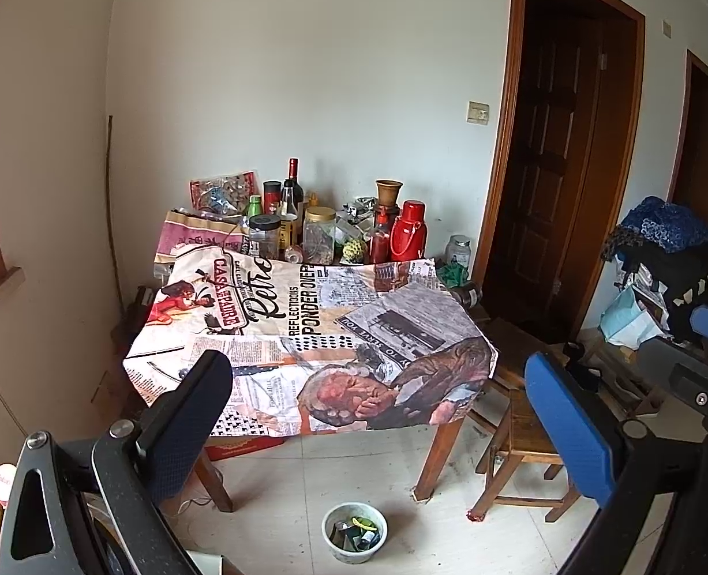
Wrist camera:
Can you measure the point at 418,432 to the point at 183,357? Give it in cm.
~106.1 centimetres
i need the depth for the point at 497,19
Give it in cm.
98.2 centimetres, roughly.
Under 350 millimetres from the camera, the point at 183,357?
no
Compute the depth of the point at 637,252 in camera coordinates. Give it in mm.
Looks like 1342 millimetres.
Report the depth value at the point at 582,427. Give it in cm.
Roughly 7.7 centimetres from the viewpoint.
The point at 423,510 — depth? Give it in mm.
Roughly 1057 millimetres from the viewpoint.
